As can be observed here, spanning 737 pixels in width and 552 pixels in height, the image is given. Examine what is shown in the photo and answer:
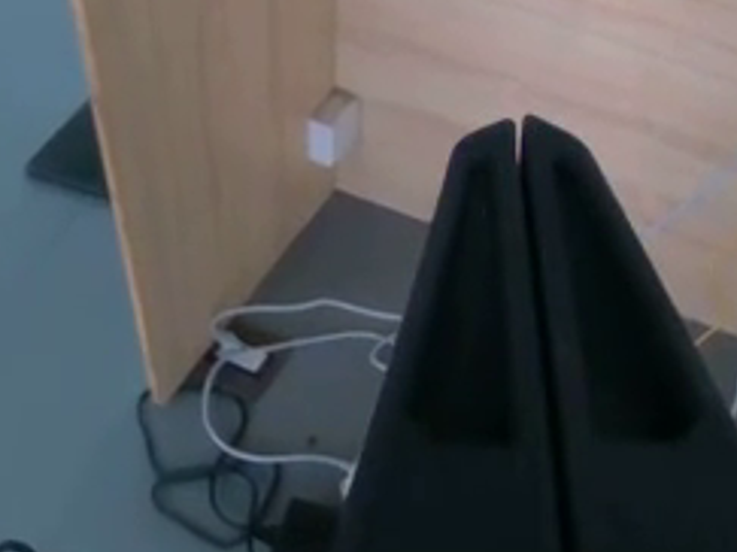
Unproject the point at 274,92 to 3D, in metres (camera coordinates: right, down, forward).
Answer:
(-0.110, -0.232, 1.274)

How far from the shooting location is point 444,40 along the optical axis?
1.291 m

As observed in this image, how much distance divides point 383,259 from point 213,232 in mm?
301

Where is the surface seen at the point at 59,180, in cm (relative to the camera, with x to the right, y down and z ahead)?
(-46.1, -14.7, 157.8)

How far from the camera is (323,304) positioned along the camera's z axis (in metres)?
1.345

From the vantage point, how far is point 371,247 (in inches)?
59.13

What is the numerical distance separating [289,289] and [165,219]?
0.324 metres

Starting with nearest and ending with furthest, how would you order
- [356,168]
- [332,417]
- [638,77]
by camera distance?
[638,77] → [332,417] → [356,168]

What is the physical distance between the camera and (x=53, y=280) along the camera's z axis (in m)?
1.470

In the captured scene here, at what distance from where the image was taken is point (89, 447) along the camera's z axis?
4.284 feet

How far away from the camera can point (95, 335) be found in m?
1.409

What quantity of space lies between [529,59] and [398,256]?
37.6cm

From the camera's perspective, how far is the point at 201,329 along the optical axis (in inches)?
53.60

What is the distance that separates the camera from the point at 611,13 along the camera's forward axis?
1.154 m

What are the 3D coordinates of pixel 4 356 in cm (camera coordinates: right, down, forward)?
(-47.0, 10.4, 139.3)

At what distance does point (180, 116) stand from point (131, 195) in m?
0.102

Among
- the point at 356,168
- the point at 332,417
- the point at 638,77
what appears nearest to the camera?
the point at 638,77

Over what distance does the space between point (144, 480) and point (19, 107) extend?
0.731 metres

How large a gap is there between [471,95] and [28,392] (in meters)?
0.695

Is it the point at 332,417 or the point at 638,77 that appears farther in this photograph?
the point at 332,417

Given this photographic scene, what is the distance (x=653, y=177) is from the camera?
1287mm

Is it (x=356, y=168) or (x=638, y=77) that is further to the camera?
(x=356, y=168)
